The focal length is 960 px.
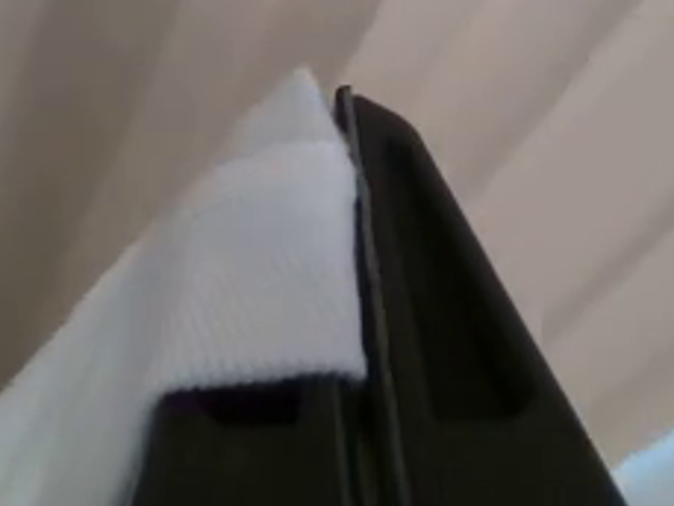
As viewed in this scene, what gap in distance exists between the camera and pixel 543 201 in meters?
0.959

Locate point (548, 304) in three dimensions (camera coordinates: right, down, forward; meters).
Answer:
(0.229, 0.054, 1.078)

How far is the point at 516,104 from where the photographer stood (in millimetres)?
863

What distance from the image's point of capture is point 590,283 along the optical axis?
1.054 metres

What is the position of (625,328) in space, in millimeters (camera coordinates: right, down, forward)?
(320, 81, 1111)

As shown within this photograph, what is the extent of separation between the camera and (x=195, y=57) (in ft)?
2.822

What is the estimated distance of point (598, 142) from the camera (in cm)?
89.1

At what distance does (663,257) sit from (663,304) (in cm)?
8.2

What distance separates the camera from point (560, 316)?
1101 millimetres

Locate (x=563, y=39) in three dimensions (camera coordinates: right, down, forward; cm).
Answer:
(18.7, -17.9, 80.1)

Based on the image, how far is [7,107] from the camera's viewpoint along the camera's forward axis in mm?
956

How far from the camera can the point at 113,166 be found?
96.0 cm

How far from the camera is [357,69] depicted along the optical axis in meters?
0.842
